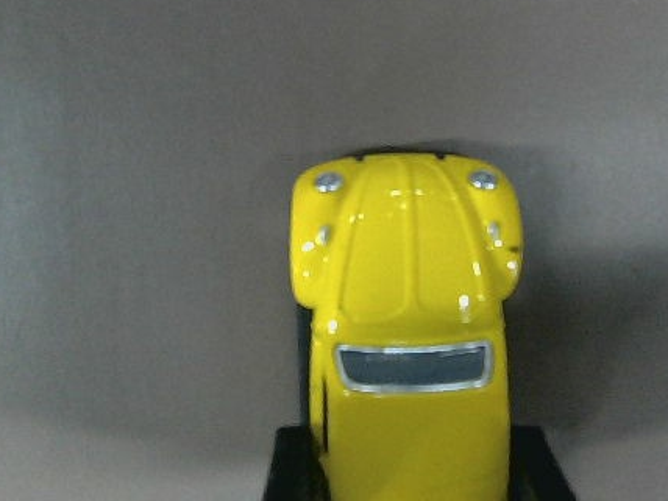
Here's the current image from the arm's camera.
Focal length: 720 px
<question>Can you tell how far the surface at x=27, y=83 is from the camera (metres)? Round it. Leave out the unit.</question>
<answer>0.16</answer>
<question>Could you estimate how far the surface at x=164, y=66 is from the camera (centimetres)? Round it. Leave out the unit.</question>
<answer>16</answer>
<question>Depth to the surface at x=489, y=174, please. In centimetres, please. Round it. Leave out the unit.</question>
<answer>15</answer>
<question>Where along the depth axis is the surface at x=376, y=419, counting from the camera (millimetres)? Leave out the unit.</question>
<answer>137</answer>
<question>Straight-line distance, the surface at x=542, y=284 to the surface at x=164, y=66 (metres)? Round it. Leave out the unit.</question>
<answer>0.10</answer>
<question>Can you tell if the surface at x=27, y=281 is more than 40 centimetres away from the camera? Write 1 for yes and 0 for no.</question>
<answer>0</answer>
